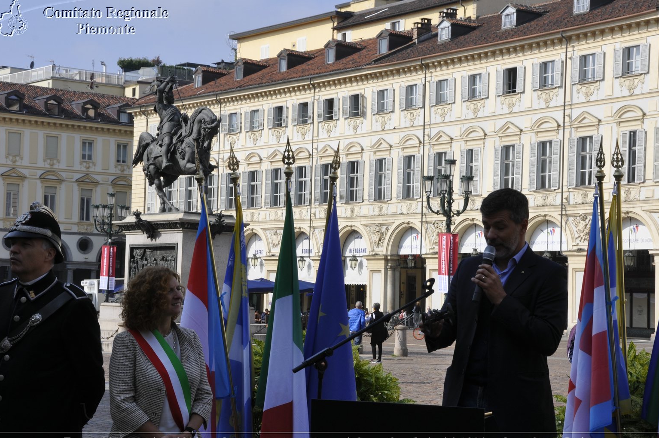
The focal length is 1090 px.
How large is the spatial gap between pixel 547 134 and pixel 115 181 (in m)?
31.6

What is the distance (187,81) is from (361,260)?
24.1m

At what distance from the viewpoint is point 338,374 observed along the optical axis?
22.9 feet

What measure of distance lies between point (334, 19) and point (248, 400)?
46.2m

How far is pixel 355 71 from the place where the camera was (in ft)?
146

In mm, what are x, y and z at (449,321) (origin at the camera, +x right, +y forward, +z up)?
(529, 4828, -454)

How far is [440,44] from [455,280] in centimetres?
3840

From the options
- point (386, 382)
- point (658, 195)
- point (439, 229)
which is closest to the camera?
point (386, 382)

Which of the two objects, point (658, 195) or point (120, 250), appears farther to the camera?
point (120, 250)

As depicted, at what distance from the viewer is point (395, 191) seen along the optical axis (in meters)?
42.9

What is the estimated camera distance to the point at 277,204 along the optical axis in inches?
1868

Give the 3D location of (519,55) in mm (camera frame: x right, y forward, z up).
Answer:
(6742, 38867, 5803)

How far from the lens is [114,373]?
4900mm

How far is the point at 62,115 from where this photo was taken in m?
60.4

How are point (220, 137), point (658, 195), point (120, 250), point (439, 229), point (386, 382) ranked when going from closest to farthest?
point (386, 382) < point (658, 195) < point (439, 229) < point (220, 137) < point (120, 250)

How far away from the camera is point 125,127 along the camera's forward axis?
6273 centimetres

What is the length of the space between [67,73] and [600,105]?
141ft

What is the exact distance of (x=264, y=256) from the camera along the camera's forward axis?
4798 centimetres

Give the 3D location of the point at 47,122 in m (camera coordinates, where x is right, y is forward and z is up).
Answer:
(-15.39, 59.84, 5.26)

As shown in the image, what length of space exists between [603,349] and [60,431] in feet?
11.2

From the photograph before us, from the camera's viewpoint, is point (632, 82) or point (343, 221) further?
point (343, 221)

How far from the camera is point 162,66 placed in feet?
225
